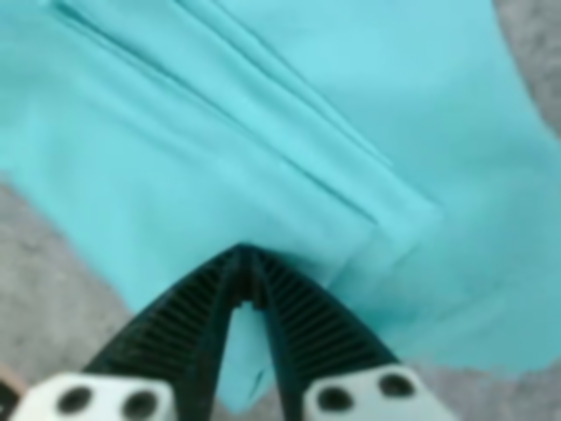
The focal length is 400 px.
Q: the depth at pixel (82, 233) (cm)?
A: 14.4
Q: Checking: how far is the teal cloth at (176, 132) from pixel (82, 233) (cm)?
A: 5.5
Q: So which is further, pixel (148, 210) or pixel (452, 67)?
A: pixel (148, 210)
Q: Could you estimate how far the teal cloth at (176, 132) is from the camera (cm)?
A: 12.3
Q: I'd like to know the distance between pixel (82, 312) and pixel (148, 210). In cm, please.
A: 5.5
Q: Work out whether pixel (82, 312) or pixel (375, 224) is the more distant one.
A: pixel (82, 312)
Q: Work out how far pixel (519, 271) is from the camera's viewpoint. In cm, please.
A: 13.2
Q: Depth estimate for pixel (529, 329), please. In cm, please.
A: 14.2
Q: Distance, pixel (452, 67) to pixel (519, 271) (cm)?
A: 7.2
